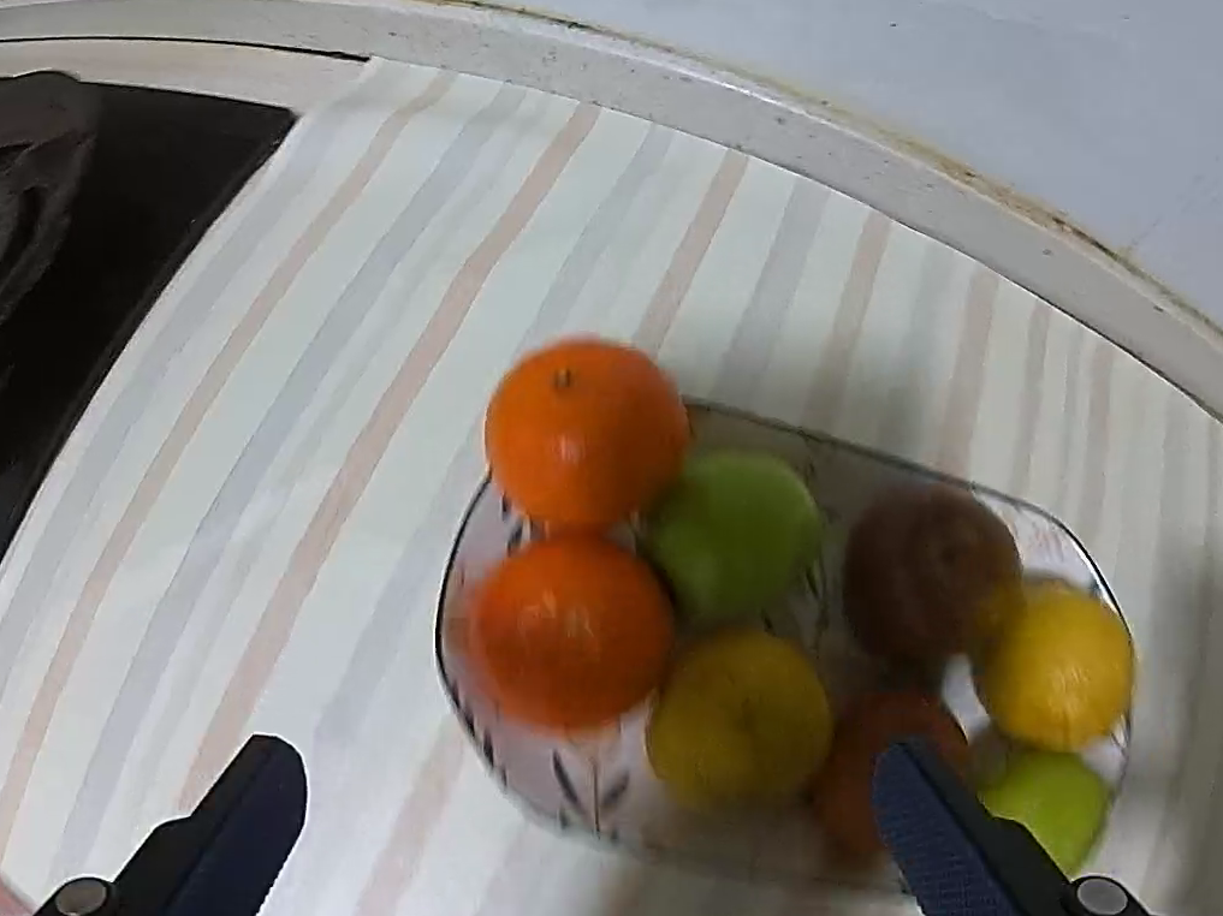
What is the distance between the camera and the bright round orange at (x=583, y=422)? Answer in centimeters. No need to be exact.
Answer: 21
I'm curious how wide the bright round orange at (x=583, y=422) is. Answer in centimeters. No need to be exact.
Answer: 6
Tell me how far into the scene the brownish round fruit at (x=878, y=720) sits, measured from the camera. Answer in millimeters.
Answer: 211
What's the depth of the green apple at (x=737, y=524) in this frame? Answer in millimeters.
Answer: 222
